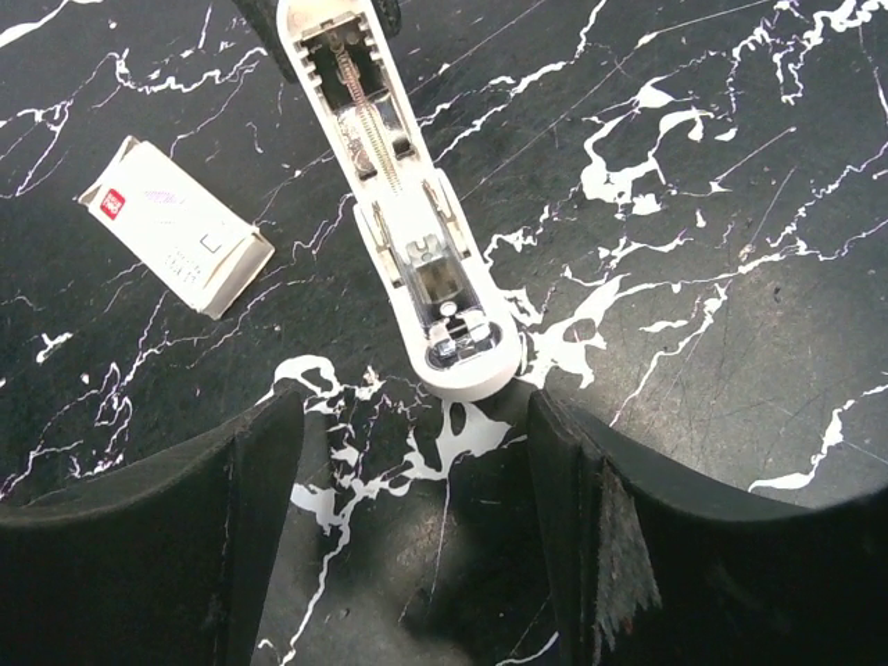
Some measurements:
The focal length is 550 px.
In this wrist-cam shot, is the stapler on the left or the right side of the fingers?
Left.
How much approach distance remains between the fingertips and the stapler in centimeters?
5.1 cm.
